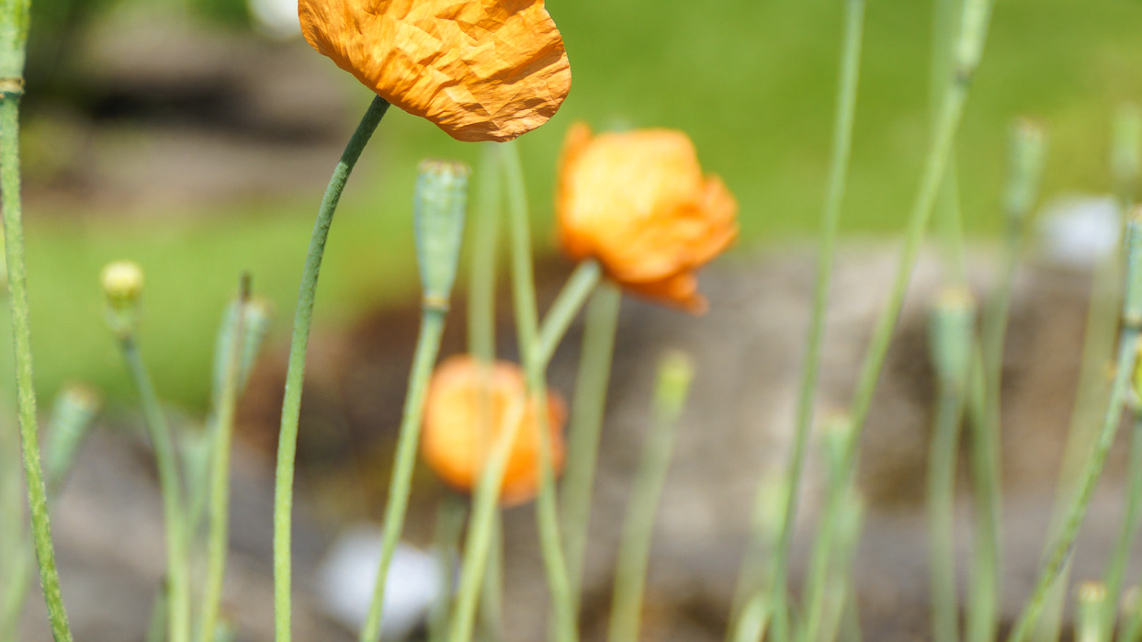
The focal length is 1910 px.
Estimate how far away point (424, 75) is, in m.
0.266
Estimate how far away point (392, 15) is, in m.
0.265
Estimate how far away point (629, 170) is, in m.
0.352
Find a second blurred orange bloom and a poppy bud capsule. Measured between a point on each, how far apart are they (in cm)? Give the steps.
Second blurred orange bloom: pixel (642, 210), depth ≈ 34.8 cm
Poppy bud capsule: pixel (440, 227), depth ≈ 28.6 cm
Difference in the image plane ≈ 3.3 cm
Depth difference = 34.8 − 28.6 = 6.2 cm
Total distance = √(difference in the image plane² + depth difference²) = √(3.3² + 6.2²) = 7.0 cm
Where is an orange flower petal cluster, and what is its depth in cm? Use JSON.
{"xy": [437, 28], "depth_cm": 26.5}
